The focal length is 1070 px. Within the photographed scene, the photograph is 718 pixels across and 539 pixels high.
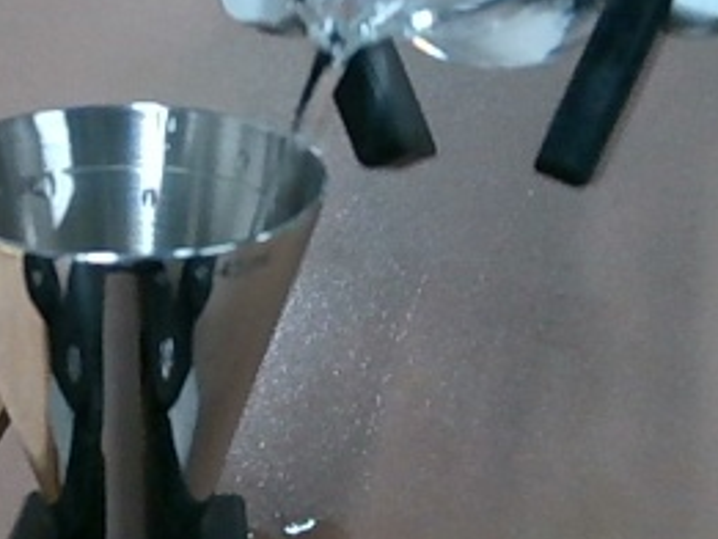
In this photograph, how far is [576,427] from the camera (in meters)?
0.275

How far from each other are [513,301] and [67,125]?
18.2 centimetres

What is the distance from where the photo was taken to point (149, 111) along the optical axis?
14.1 centimetres

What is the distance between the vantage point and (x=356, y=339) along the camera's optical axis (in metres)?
0.276

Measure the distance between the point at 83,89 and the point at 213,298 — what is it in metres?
0.222

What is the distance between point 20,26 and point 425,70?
135mm

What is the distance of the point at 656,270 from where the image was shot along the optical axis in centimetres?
32.0

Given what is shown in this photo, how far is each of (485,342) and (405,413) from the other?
3.5cm

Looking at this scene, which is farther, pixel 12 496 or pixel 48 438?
pixel 12 496

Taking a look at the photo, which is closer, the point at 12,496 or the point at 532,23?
the point at 532,23

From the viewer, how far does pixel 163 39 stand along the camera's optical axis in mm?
340

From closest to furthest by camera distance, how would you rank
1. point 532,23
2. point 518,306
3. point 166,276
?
1. point 166,276
2. point 532,23
3. point 518,306

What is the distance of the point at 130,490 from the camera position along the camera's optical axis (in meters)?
0.123

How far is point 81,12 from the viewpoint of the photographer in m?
0.340

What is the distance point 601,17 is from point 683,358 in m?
0.158

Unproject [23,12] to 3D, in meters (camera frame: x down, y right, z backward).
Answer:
(-0.084, -0.110, -0.332)

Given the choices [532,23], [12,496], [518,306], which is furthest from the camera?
[518,306]

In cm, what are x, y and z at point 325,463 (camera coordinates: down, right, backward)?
(4.4, -0.8, -25.0)

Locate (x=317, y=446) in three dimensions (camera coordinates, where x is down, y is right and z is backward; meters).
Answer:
(0.040, -0.010, -0.252)

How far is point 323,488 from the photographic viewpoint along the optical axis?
0.245 metres

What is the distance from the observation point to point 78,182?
13.8 cm

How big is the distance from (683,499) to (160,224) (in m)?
0.173
